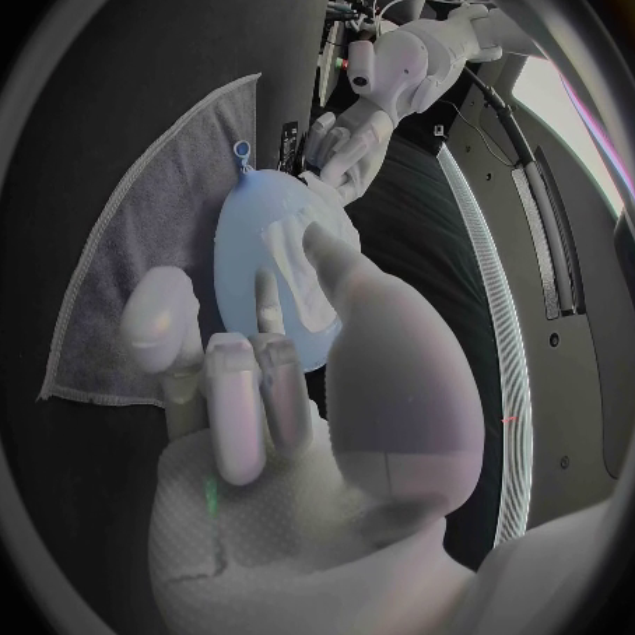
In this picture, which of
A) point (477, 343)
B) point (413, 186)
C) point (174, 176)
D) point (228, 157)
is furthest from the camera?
point (413, 186)

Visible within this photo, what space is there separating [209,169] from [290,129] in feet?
0.993

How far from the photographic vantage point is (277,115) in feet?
0.850

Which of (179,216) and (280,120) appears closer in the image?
(179,216)

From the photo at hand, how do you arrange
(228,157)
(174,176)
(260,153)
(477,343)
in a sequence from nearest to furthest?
(174,176) → (228,157) → (260,153) → (477,343)

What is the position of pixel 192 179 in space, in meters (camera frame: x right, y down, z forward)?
(-0.106, -0.094, 0.122)

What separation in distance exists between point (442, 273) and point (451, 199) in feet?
3.308

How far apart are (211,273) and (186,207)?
0.077 metres

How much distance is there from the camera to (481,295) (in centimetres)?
111.6

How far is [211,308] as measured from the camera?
0.691 ft

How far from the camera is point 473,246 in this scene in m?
1.295

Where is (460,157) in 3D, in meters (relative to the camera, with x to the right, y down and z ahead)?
(1.640, -1.448, 1.479)

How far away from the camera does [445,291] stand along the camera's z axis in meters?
1.042

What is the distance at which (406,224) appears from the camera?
1175 millimetres

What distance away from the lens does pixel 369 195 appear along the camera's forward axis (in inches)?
47.45

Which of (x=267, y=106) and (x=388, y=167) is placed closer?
(x=267, y=106)

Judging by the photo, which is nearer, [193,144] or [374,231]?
[193,144]

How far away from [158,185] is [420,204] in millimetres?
1691

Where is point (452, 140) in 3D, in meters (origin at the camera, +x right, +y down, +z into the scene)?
(1.695, -1.755, 1.594)

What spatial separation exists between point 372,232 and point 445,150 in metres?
1.913

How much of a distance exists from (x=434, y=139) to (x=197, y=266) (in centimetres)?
284.8

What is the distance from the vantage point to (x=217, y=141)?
0.136 metres

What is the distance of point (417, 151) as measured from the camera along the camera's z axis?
1.752 m
